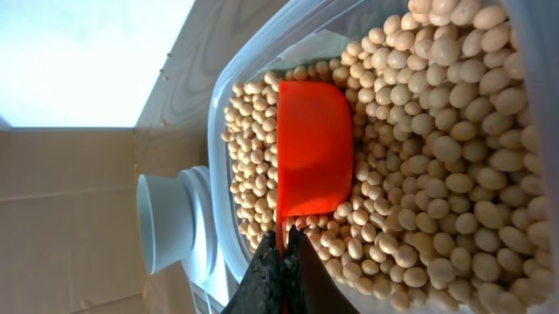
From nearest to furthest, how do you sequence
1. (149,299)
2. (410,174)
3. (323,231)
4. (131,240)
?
(410,174) < (323,231) < (149,299) < (131,240)

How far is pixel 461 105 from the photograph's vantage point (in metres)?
0.08

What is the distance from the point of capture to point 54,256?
896 mm

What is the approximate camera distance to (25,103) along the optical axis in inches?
28.21

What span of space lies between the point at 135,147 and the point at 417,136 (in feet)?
3.61

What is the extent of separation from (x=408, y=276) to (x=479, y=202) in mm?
32

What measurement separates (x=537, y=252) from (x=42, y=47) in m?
0.66

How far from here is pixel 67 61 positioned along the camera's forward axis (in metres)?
0.54

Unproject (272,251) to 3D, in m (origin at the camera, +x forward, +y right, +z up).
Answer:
(0.083, -0.001, -0.028)

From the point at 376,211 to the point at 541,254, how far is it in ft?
0.15

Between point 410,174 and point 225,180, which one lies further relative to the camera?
point 225,180

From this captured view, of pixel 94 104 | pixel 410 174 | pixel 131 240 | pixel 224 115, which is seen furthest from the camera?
pixel 131 240

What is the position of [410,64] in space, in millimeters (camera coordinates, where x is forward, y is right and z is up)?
(89, 42, 28)

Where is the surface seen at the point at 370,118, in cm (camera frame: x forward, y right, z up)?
(10.6, 3.5, 1.4)

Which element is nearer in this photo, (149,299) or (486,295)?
(486,295)

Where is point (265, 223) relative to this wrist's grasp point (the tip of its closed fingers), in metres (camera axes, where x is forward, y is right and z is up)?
(0.050, -0.006, 0.000)

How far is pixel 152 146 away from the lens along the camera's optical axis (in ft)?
2.49

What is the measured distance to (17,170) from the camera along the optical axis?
0.88m

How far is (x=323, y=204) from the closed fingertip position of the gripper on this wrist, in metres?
0.03

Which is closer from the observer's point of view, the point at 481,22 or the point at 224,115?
the point at 481,22

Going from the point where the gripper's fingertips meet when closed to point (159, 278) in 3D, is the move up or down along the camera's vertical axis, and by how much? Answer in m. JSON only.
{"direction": "down", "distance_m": 0.299}

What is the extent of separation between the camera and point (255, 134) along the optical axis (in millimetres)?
151

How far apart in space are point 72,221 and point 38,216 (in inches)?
3.51

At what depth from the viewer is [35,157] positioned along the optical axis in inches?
35.77

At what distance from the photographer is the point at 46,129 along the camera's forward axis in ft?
3.06

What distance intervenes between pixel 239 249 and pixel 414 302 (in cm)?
9.4

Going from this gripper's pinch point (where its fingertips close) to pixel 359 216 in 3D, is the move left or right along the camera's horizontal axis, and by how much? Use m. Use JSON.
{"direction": "right", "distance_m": 0.032}
